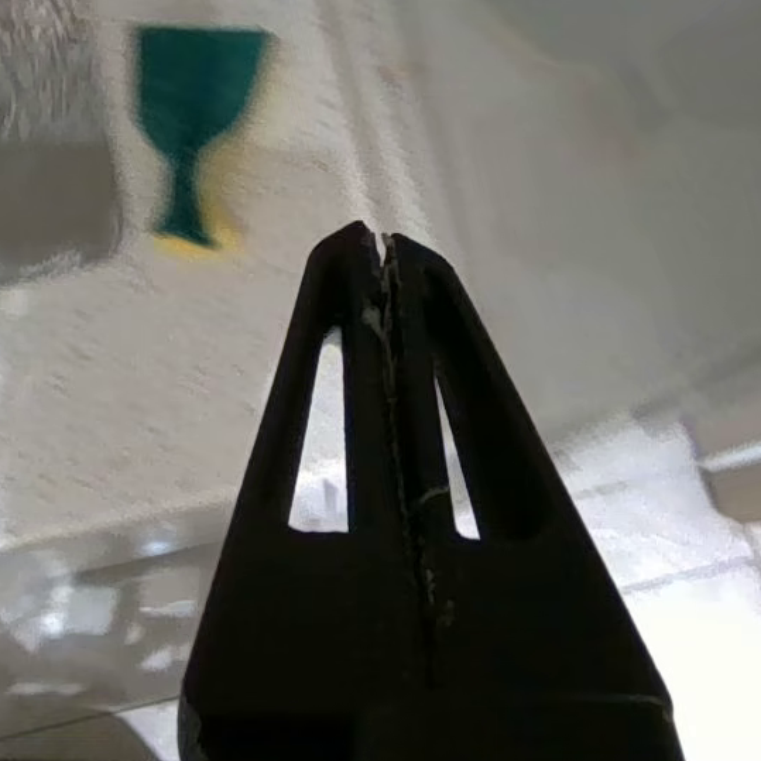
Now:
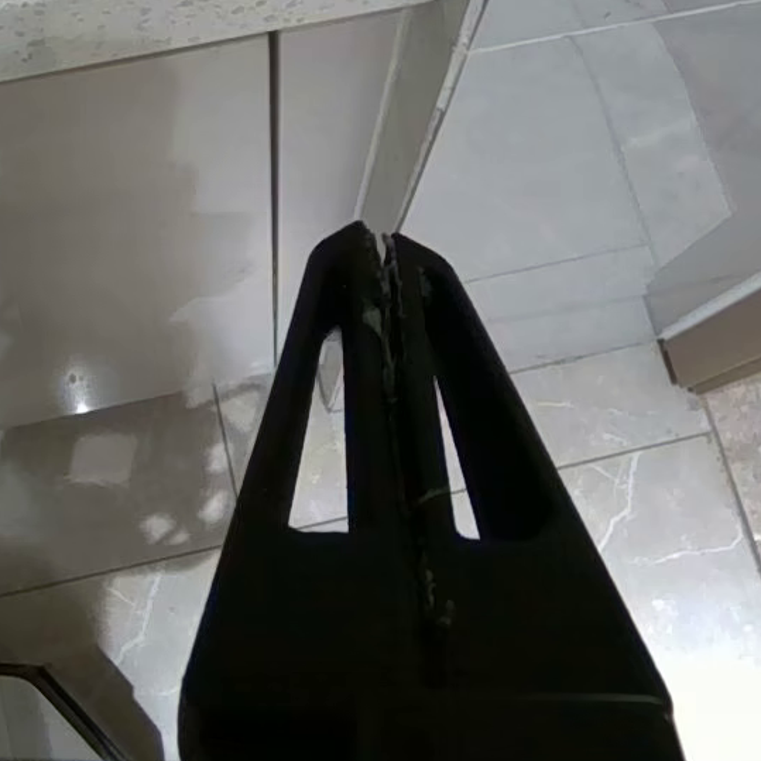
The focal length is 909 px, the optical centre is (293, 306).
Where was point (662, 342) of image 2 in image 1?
[705, 471]
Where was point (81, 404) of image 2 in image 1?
[152, 542]
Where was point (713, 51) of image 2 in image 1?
[726, 401]
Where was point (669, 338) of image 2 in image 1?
[712, 468]
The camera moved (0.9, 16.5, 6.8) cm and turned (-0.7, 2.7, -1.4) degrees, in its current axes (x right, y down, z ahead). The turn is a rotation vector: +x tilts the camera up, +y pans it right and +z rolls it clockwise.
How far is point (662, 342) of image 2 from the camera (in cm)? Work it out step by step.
In image 1: (705, 471)
Lens distortion: small
Corrected for the turn = (705, 471) rotated by (0.7, -2.7, 1.4) degrees = (650, 466)
Shift in y = 466 − 342 = 124 px
Pixels from centre = 466 − 306 = 160 px
Depth = (focal length × move down − pixels from centre × move ahead) ÷ shift = (909 × 16.5 − 160 × 6.8) ÷ 124 = (14998.5 − 1088) ÷ 124 = 13910.5 ÷ 124 = 112.2 cm
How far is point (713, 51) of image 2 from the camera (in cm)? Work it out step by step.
In image 1: (726, 401)
Lens distortion: small
Corrected for the turn = (726, 401) rotated by (0.7, -2.7, 1.4) degrees = (672, 398)
Shift in y = 398 − 51 = 347 px
Pixels from centre = 398 − 306 = 92 px
Depth = (focal length × move down − pixels from centre × move ahead) ÷ shift = (909 × 16.5 − 92 × 6.8) ÷ 347 = (14998.5 − 625.6) ÷ 347 = 14372.9 ÷ 347 = 41.4 cm
